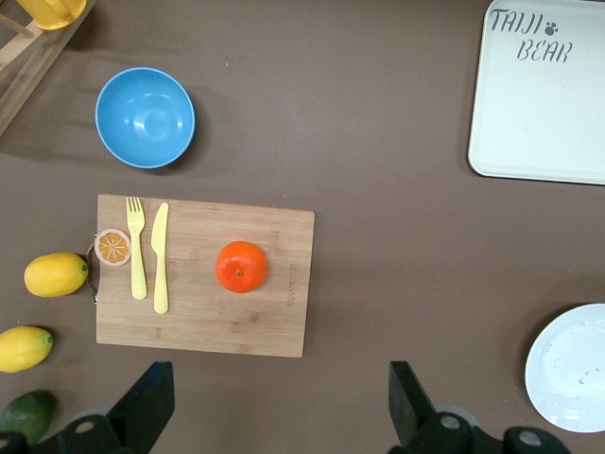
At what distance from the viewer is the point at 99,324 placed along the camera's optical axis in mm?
578

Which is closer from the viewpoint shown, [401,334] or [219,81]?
[219,81]

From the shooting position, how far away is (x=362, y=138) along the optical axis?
56.4cm

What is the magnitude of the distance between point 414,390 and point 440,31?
22.75 inches

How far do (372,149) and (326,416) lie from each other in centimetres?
44.8

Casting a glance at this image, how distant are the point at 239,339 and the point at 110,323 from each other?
0.21 m

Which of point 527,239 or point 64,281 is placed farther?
point 527,239

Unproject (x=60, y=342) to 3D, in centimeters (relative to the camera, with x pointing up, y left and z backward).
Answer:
(-18.1, 39.7, -59.0)

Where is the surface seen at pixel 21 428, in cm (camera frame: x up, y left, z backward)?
(-29.7, 42.7, -54.8)

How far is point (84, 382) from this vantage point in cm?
59.9

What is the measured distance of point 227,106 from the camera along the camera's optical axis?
0.55 meters

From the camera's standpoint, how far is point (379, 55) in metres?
0.55

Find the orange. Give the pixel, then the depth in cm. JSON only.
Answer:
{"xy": [241, 268], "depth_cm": 51.3}

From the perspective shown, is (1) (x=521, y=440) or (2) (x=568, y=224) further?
(2) (x=568, y=224)

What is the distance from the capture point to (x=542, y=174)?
576 mm

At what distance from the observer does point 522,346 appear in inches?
24.16

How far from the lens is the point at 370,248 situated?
0.58 metres

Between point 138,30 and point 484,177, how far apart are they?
572mm
